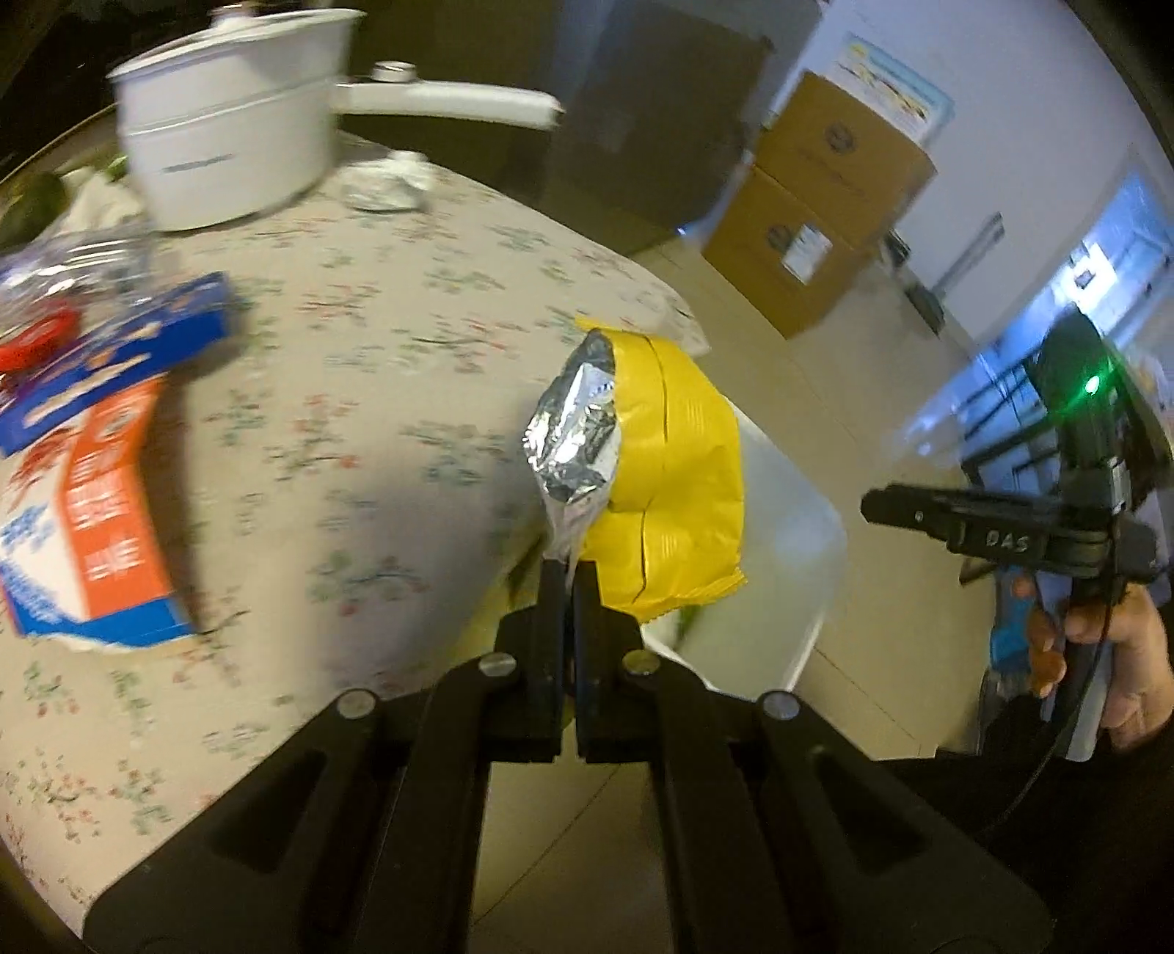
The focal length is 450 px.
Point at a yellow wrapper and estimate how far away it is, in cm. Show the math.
Pixel: (666, 541)
Endpoints: (661, 338), (663, 613)
Span in pixels = √((663 - 661)² + (613 - 338)²) = 275 px
Real span ≈ 8.7 cm
Depth = focal length × real span / span in pixels = 450 × 8.7 / 275 = 14.2 cm
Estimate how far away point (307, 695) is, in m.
0.15
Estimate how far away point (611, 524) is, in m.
0.13
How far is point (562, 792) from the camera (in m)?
0.41
